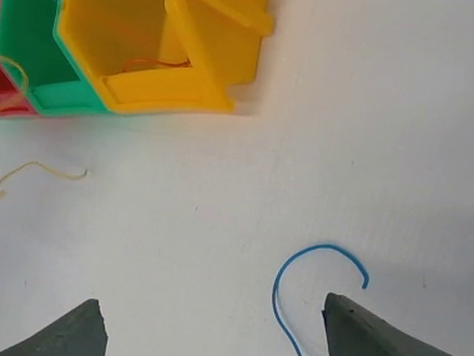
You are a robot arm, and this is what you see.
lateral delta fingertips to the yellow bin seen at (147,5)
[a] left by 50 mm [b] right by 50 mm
[a]
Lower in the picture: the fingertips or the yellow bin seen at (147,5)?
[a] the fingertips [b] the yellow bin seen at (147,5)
[a]
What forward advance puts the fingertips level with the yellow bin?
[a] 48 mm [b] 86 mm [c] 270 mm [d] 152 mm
[c]
